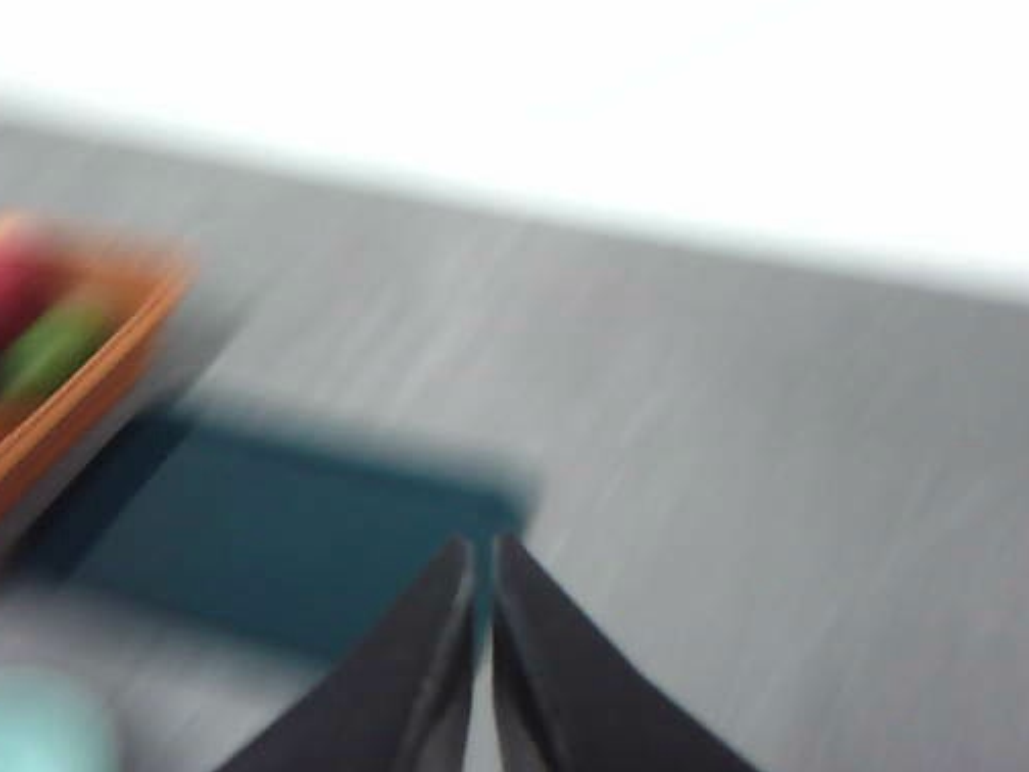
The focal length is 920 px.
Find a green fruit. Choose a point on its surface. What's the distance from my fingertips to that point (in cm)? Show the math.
Where the fingertips would meet: at (485, 567), depth ≈ 12.3 cm
Green fruit: at (64, 338), depth ≈ 57.8 cm
Ahead = object depth − fingertip depth = 57.8 − 12.3 = 45.5 cm
Right of the fingertips ≈ -25.9 cm
Down from the fingertips ≈ -3.5 cm
Total distance = √(ahead² + right² + down²) = √(45.5² + (-25.9)² + (-3.5)²) = 52.5 cm
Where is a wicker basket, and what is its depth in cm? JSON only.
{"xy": [1, 452], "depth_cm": 49.2}
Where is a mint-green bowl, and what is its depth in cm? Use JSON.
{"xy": [1, 742], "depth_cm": 42.2}
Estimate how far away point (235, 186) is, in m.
0.860
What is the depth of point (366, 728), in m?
0.077
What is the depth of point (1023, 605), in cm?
51.4
